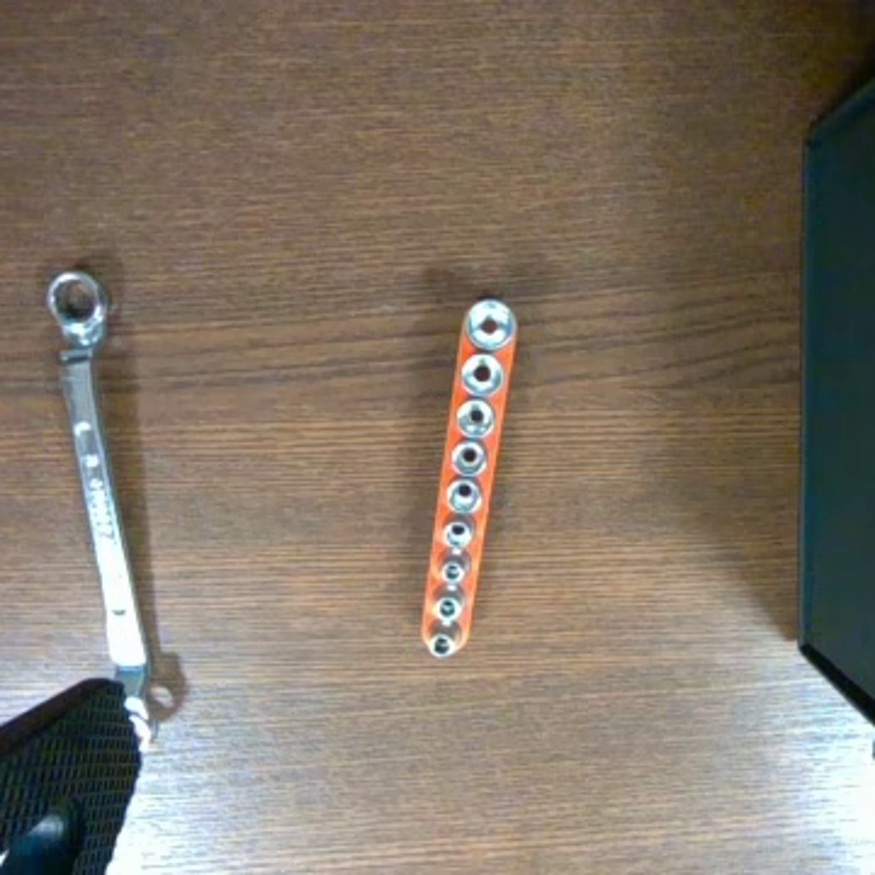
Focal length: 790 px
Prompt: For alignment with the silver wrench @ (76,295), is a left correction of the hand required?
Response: Yes.

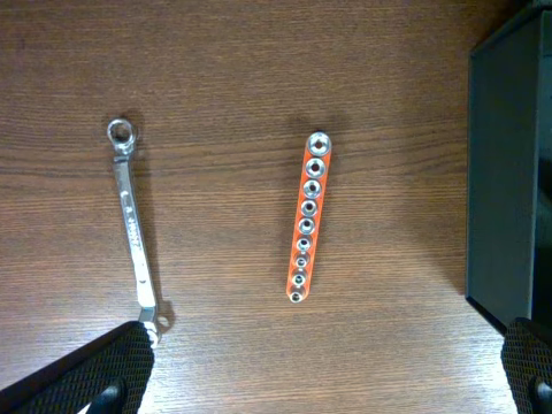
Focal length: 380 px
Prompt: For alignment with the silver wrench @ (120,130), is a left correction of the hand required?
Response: Yes.

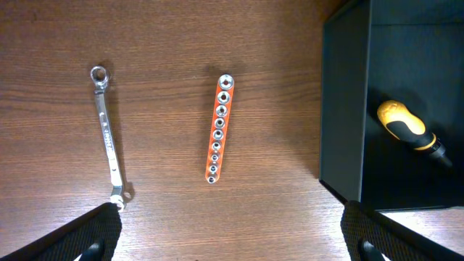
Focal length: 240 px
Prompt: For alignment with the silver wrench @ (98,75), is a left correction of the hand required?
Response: Yes.

